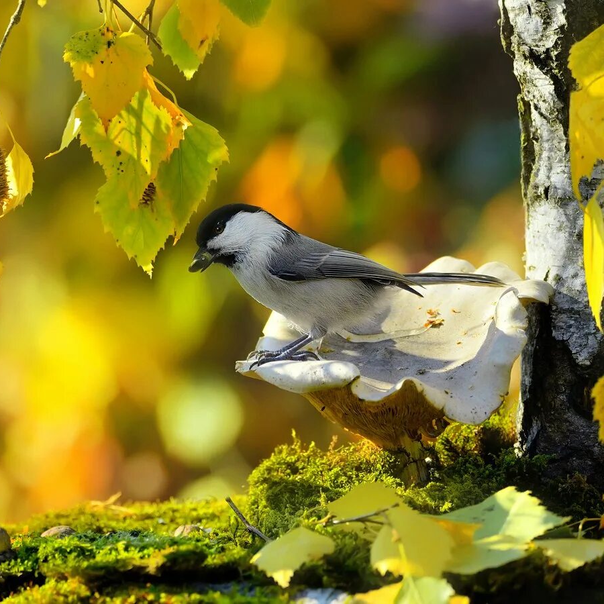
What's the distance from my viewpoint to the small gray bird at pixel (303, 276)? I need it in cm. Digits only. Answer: 48.0
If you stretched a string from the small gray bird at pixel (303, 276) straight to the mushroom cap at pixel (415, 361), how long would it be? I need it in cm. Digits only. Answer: 6.1
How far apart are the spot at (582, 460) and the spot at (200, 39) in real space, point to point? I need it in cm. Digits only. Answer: 19.2
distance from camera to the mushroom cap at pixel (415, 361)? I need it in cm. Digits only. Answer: 44.3
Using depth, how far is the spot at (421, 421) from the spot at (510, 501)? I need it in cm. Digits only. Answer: 8.9
